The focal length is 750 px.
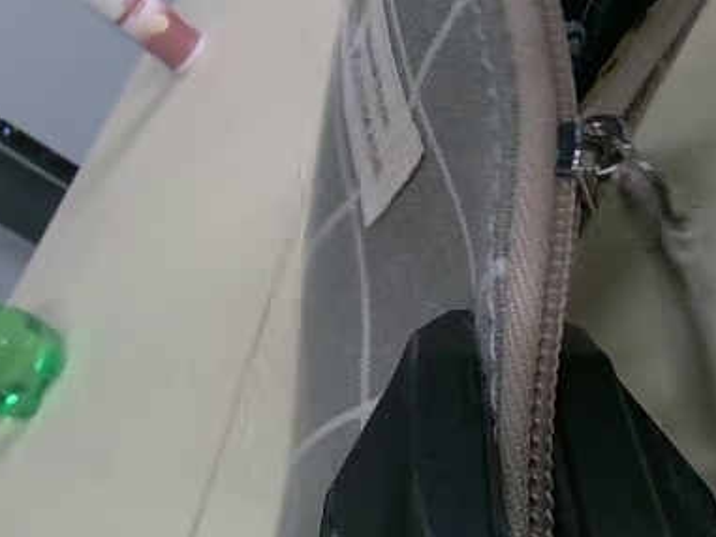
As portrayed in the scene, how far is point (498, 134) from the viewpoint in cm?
8.0

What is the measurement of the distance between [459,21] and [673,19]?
1.07 inches

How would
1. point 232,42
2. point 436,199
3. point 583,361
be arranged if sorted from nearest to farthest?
point 583,361
point 436,199
point 232,42

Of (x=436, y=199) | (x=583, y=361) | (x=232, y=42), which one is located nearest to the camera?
(x=583, y=361)

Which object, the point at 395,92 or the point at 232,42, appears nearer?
the point at 395,92

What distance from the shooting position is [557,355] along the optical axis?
0.068 m

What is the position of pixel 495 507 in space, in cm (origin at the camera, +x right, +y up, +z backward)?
(1.1, -2.0, -6.0)

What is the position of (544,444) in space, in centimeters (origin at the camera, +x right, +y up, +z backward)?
(1.7, -1.6, -6.5)

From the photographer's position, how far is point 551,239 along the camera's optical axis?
2.76 inches

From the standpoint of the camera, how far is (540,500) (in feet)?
0.206

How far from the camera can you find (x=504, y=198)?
0.246ft

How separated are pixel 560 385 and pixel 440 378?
1.1 centimetres

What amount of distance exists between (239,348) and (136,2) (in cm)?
37.9

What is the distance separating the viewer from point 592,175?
73mm

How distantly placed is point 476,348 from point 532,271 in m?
0.011

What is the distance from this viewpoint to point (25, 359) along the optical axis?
0.426m

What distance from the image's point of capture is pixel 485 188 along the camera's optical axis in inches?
3.26

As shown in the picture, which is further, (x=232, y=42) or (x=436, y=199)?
(x=232, y=42)

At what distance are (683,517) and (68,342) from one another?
0.440 meters

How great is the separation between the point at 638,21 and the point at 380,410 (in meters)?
0.060

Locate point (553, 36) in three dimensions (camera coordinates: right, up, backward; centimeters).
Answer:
(2.1, 2.5, -7.8)

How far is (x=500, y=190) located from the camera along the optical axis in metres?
0.077
